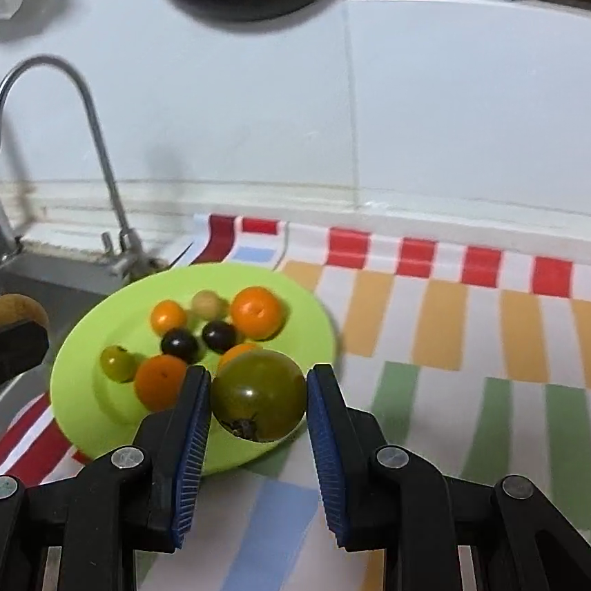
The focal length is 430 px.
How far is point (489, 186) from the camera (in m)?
0.35
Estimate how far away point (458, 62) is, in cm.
30.0
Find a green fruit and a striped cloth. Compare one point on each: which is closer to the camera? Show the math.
Green fruit: pixel (257, 397), depth ≈ 11.1 cm
Striped cloth: pixel (480, 372), depth ≈ 27.4 cm
Compare the depths: 11.1 < 27.4
Closer: green fruit
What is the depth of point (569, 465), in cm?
19.4
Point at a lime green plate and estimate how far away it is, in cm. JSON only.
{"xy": [100, 413], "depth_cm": 27.6}
